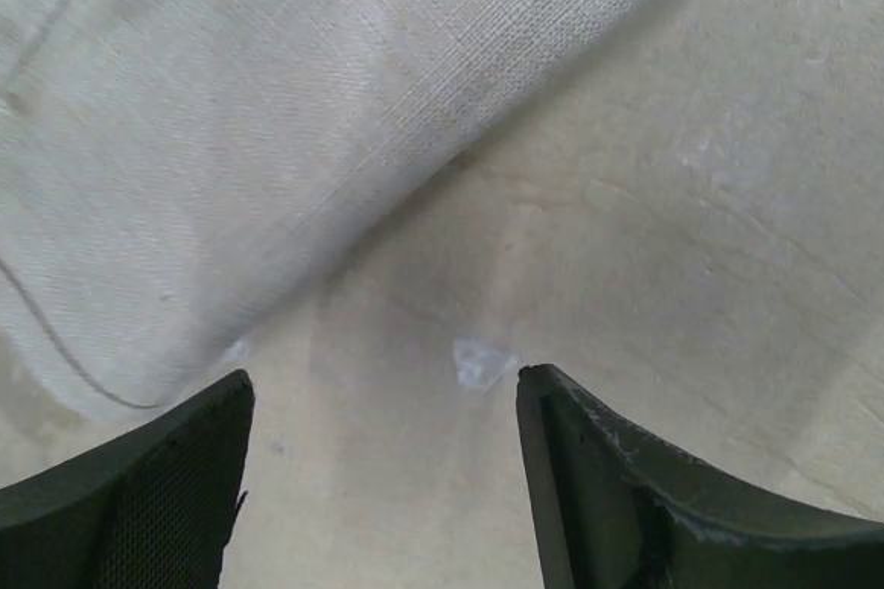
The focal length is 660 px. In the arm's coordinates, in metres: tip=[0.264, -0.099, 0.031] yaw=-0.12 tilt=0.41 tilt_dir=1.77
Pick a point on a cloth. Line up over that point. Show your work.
Cloth: pixel (139, 87)
Where the gripper would land: (411, 329)
Offset right in the image ≈ -0.062 m
Offset up in the image ≈ 0.060 m
Image right, in the arm's axes = (cos(yaw), sin(yaw)) = (cos(-0.12), sin(-0.12)) = (0.993, -0.120)
Image up, in the arm's axes = (-sin(yaw), cos(yaw)) = (0.120, 0.993)
Move = offset right × image right + offset up × image up = -0.062 × (0.993, -0.120) + 0.060 × (0.120, 0.993) = (-0.054, 0.067) m
Target = tip + move = (0.264, -0.099) + (-0.054, 0.067) = (0.210, -0.032) m
Distance to move = √((-0.054)² + 0.067²) = 0.086 m
Lined up before moving (within 0.02 m)? 0.086 ≥ 0.02, so no
